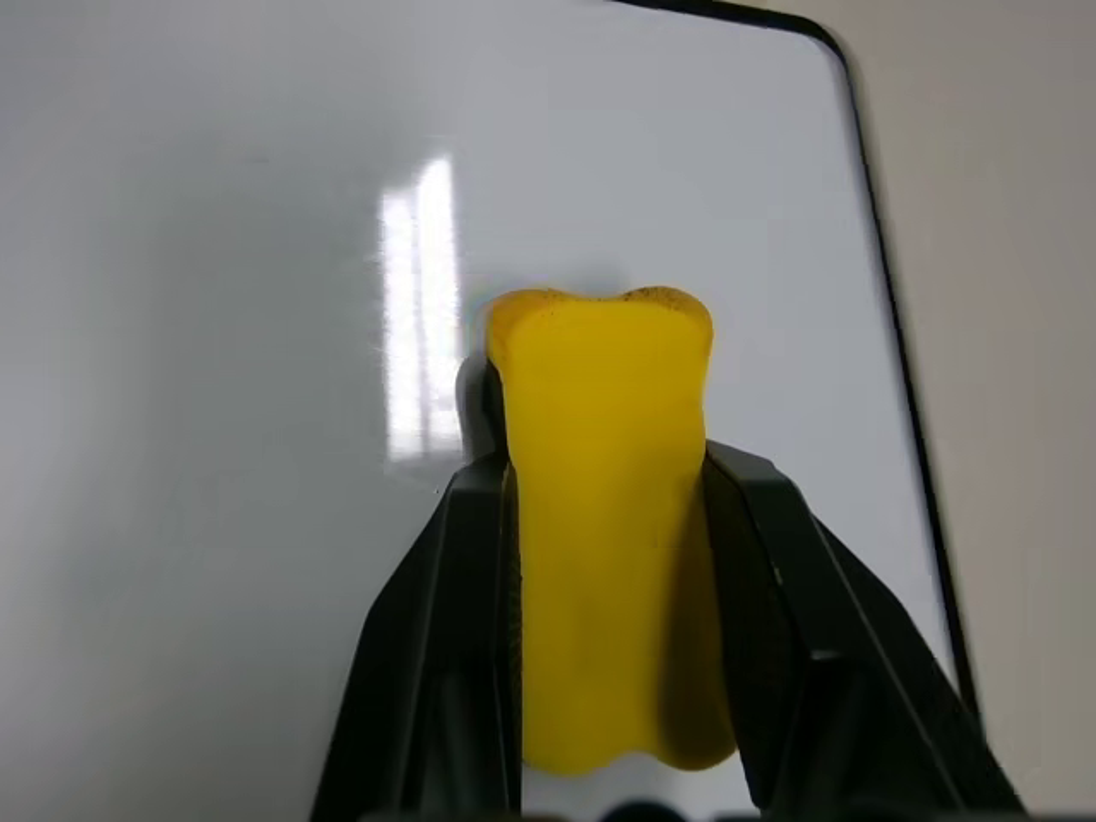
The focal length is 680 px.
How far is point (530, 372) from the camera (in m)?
0.094
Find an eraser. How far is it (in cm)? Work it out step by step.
Position in the image: (603, 512)
Edges: (598, 298), (623, 756)
Size in the image = √((623 − 598)² + (756 − 298)²) = 459 px
True size ≈ 6.1 cm
Depth = focal length × true size ÷ size in the image = 680 × 6.1 ÷ 459 = 9.0 cm
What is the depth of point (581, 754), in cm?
8.4
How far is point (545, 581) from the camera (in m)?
0.086
